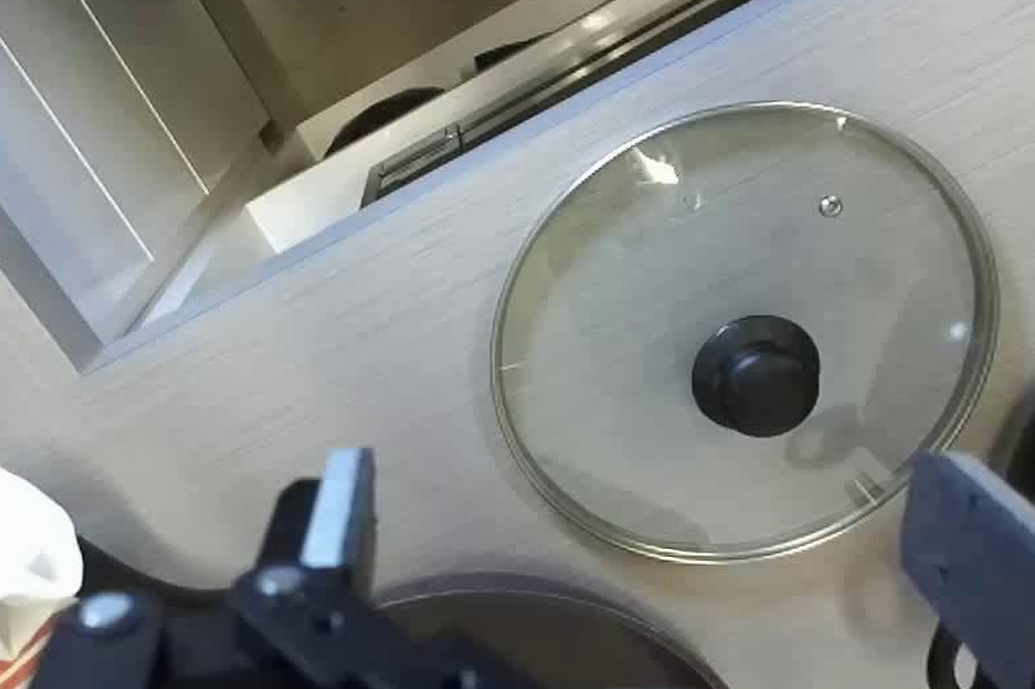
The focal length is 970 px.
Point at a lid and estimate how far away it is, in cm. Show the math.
Location: (744, 323)
Opposite edges: (531, 479), (955, 183)
Apparent size = √((955 − 531)² + (479 − 183)²) = 517 px
Real size ≈ 25.3 cm
Depth = focal length × real size / apparent size = 970 × 25.3 / 517 = 47.5 cm
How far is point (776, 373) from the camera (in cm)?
43.6
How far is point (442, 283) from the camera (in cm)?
48.2
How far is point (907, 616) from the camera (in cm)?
56.8
